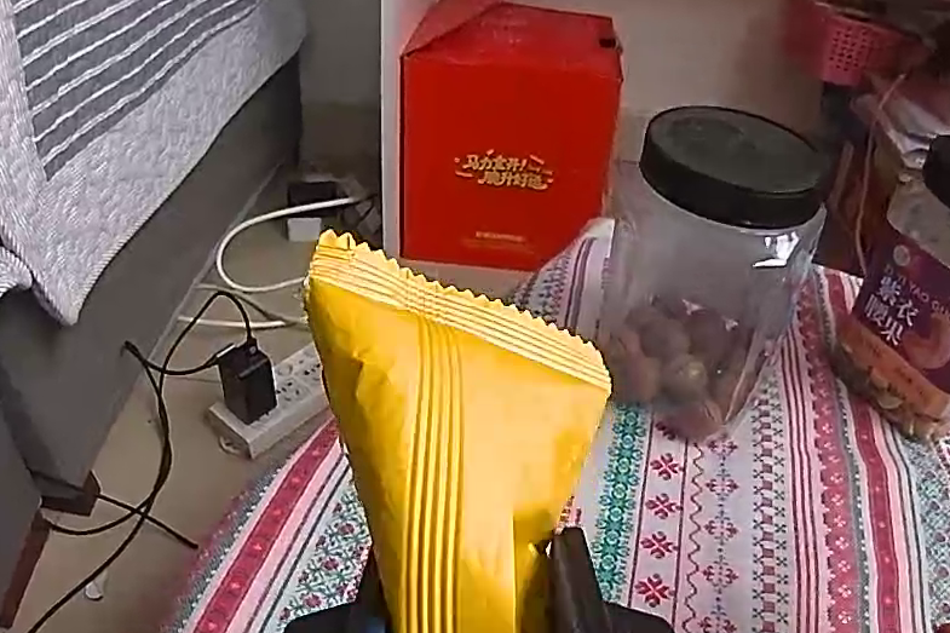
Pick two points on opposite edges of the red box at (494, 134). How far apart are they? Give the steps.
True span ≈ 25.5 cm
Endpoints: (401, 125), (611, 146)
Span in pixels = √((611 - 401)² + (146 - 125)²) = 211 px
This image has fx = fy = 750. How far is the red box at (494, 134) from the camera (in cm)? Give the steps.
Distance = focal length × true span / span in pixels = 750 × 25.5 / 211 = 90.6 cm
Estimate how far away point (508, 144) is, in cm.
87.3
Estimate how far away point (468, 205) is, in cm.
93.3
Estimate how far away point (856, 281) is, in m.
0.520
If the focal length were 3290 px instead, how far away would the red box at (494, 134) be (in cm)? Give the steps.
Distance = focal length × true span / span in pixels = 3290 × 25.5 / 211 = 397.6 cm
